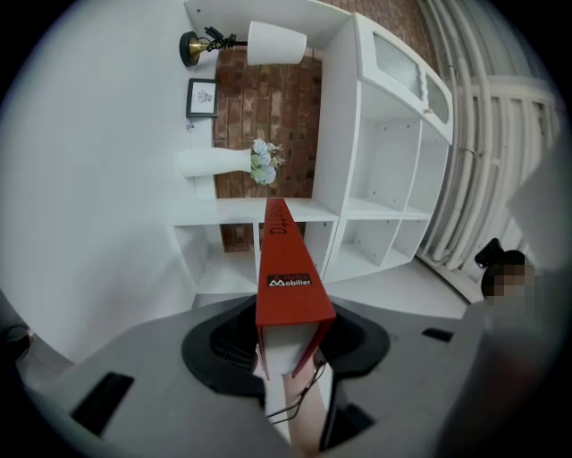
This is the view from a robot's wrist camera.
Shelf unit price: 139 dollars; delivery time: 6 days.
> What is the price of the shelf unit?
The shelf unit costs 139 dollars.
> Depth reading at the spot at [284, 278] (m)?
0.093 m
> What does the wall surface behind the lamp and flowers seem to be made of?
Brick
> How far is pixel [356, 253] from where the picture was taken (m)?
0.677 m
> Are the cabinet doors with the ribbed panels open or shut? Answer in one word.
Shut
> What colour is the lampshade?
White
